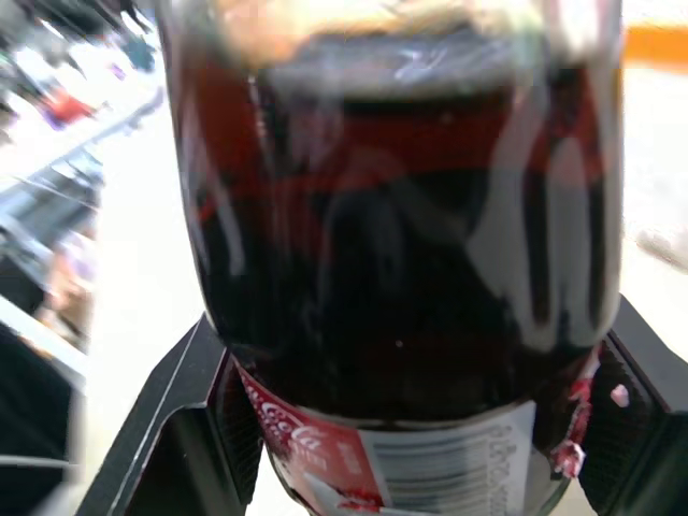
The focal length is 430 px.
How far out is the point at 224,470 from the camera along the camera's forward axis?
6.3cm

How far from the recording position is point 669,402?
0.055 metres

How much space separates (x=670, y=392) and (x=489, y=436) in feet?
0.084

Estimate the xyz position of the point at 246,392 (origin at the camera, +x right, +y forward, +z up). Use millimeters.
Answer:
(-14, 64, -21)

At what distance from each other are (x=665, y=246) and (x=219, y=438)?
184 mm

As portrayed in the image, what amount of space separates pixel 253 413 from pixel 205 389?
0.039 feet

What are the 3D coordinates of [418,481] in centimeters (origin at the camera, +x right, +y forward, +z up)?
(1.0, 5.4, -2.9)

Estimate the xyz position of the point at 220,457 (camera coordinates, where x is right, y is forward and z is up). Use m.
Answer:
(-0.017, 0.062, -0.029)

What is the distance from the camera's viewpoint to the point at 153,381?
0.204ft

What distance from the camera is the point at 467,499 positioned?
5.6 cm

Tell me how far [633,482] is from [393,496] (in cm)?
3.4

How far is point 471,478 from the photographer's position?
2.15 inches

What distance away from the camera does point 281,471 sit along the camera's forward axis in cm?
6.7

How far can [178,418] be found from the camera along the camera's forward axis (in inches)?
2.27

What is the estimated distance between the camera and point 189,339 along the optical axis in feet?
0.225

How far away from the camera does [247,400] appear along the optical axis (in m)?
0.066

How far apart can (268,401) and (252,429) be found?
0.044 ft

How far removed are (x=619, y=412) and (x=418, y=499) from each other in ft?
0.103
